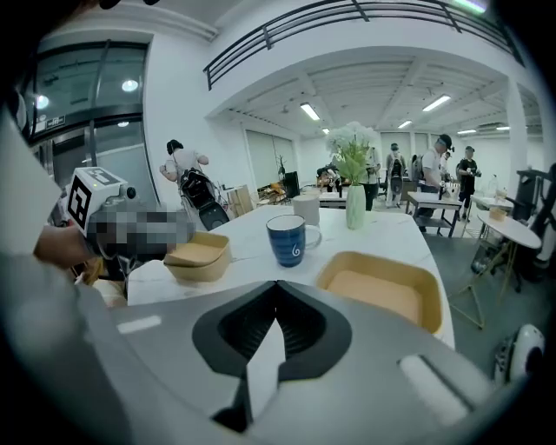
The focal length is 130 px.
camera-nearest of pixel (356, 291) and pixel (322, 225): pixel (356, 291)
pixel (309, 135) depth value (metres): 4.86
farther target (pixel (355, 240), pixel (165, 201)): pixel (165, 201)
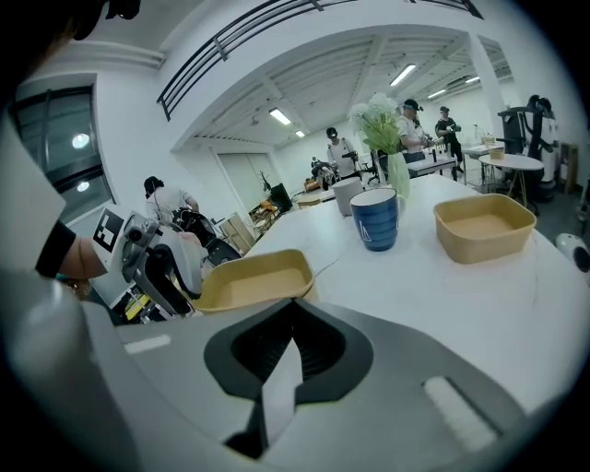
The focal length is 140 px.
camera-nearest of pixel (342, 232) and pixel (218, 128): pixel (342, 232)
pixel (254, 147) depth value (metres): 4.52
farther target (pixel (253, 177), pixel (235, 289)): pixel (253, 177)
